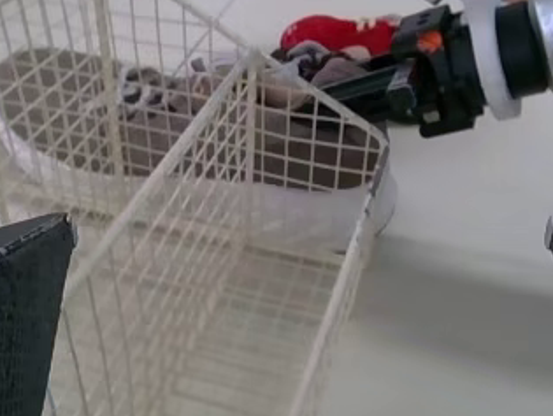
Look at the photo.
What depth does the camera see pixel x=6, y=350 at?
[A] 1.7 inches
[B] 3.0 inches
[B]
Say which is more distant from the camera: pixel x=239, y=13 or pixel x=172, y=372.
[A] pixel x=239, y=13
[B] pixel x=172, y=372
[A]
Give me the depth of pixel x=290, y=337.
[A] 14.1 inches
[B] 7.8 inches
[A]
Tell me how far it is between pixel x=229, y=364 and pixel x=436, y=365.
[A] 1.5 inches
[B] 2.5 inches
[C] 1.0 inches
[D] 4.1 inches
[D]
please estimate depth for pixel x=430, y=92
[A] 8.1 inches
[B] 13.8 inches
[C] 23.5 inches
[B]
